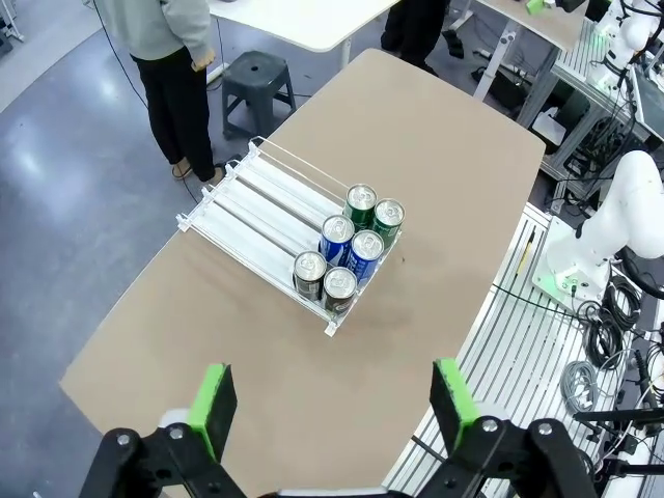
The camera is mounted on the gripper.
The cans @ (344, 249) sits 23.9 inches from the camera.
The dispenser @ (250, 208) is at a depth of 29.4 inches.
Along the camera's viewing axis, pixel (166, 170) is 72.0 inches out.
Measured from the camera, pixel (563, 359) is 31.7 inches away.
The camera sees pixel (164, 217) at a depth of 67.7 inches.
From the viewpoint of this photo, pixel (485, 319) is 32.9 inches away.
